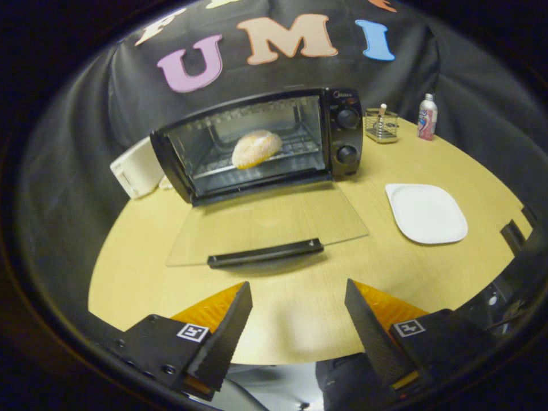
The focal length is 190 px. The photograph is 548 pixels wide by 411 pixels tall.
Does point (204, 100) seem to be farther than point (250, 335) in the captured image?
Yes

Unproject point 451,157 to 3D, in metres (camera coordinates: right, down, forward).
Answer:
(0.499, -0.170, 0.335)

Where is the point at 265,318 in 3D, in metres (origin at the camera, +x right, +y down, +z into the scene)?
(-0.015, 0.147, 0.177)

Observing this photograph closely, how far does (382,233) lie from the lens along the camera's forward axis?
0.230m

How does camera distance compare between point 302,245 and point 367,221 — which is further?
point 367,221

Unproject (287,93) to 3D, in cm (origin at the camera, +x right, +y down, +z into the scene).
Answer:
(1.3, -18.8, 22.6)

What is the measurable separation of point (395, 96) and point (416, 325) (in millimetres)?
945

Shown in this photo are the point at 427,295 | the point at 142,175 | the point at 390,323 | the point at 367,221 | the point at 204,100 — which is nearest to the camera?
the point at 390,323

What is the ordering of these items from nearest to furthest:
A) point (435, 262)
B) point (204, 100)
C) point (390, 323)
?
1. point (390, 323)
2. point (435, 262)
3. point (204, 100)

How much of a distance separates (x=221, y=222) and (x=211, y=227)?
0.022 meters

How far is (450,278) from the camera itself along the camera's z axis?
0.140 metres

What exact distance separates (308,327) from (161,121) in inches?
37.74

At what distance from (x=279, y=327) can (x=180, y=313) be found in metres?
0.129

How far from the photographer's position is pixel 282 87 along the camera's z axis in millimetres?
592

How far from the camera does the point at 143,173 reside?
476 millimetres

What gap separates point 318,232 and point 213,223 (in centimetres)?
18.6

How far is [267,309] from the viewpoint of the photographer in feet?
0.613

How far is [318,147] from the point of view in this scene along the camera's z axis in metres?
0.316

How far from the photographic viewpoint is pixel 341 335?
140 millimetres

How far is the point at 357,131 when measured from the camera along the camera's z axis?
10.31 inches

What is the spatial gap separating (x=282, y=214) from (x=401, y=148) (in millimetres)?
399

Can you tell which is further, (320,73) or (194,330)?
(320,73)

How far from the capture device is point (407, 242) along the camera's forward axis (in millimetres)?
206
